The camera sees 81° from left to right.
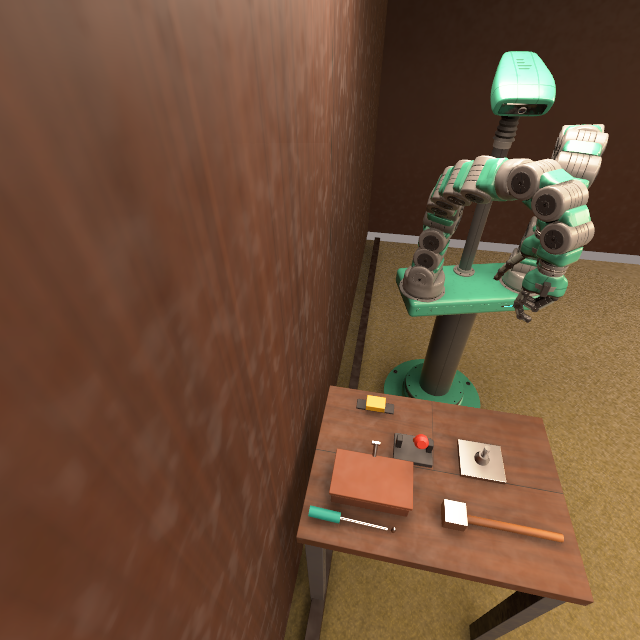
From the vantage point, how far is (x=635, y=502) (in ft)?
5.654

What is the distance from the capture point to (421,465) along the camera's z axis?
1050 millimetres

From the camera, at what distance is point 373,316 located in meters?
2.702

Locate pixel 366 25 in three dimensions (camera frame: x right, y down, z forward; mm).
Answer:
(189, -1199, 1510)

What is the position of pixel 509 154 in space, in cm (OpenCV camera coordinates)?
(150.2, -131.2, 293.9)

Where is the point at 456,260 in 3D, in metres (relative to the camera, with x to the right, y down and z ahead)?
(1.192, -0.519, 3.237)

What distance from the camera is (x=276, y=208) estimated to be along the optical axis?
0.627 meters

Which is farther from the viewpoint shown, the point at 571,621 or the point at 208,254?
the point at 571,621

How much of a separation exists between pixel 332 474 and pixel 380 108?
285.6 cm

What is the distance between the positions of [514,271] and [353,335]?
124.0cm

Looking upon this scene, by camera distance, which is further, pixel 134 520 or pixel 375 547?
pixel 375 547

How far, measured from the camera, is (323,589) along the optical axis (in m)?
1.283

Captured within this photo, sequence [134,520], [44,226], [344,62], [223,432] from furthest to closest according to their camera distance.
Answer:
1. [344,62]
2. [223,432]
3. [134,520]
4. [44,226]

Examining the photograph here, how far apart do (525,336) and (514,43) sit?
1.975 m

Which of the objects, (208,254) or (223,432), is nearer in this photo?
(208,254)

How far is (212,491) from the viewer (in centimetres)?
50.3

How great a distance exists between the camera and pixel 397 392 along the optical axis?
2.142m

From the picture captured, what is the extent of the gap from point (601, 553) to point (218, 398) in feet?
6.333

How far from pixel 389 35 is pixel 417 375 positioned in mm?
2358

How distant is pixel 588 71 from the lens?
2.514 m

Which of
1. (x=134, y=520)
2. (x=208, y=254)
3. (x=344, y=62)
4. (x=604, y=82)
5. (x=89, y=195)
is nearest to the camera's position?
(x=89, y=195)

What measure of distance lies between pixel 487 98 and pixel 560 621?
308.5 centimetres

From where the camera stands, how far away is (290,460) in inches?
41.28
